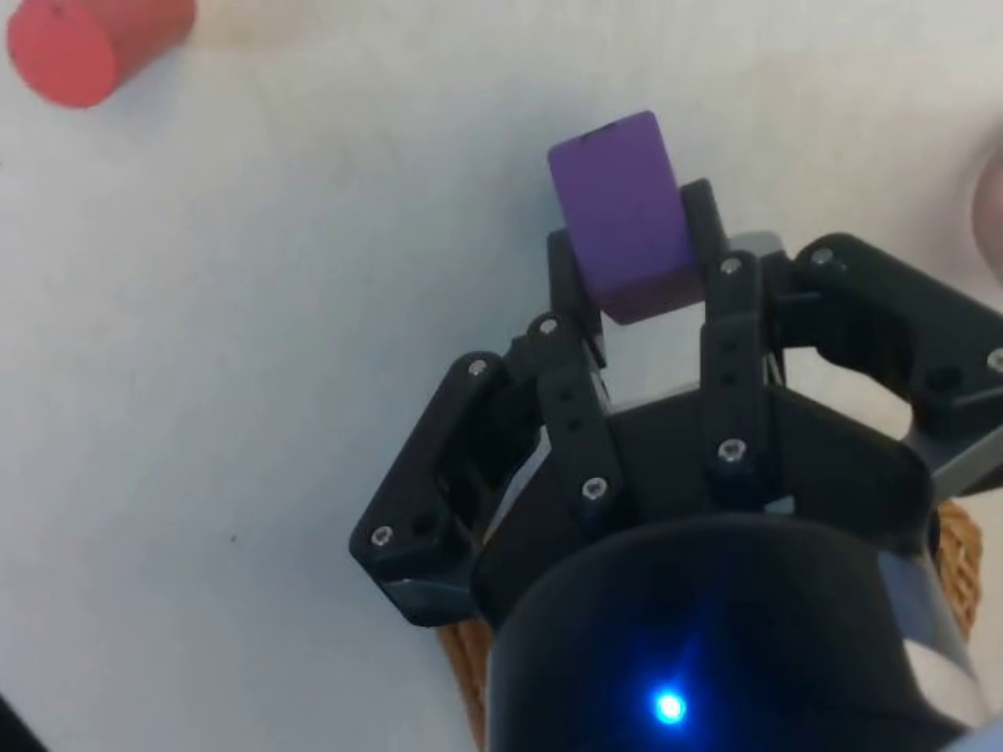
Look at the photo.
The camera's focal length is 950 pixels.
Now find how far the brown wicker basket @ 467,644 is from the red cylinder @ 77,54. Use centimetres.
around 23 centimeters

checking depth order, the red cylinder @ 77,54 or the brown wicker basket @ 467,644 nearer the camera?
the red cylinder

